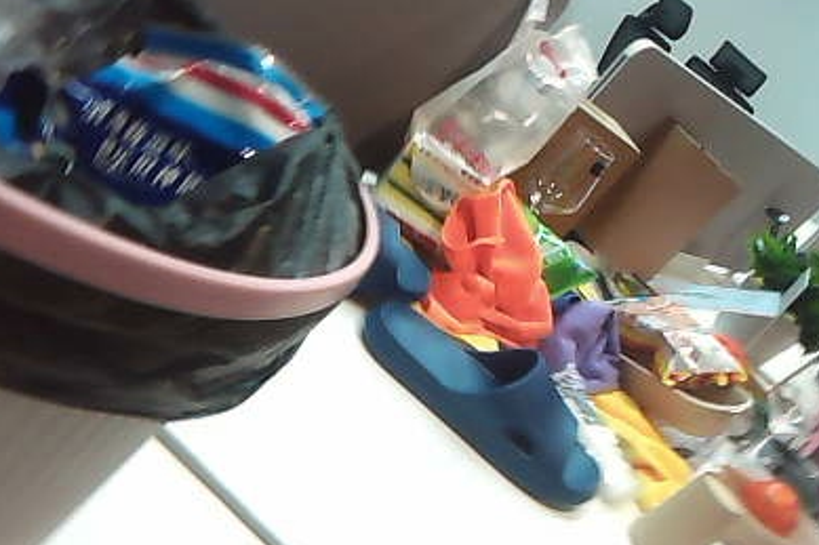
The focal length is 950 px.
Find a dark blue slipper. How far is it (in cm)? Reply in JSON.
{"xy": [497, 398], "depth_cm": 86.8}
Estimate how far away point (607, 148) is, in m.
1.19
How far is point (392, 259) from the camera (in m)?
0.92
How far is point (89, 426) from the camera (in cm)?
32.4
